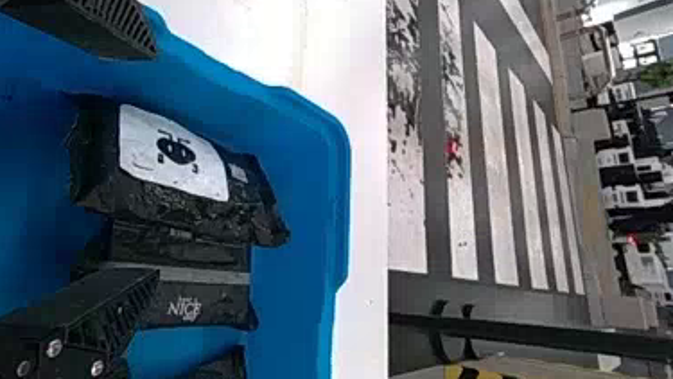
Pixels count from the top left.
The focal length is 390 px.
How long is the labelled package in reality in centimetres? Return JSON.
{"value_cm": 12.9}
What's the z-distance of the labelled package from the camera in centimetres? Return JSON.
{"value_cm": 22.6}
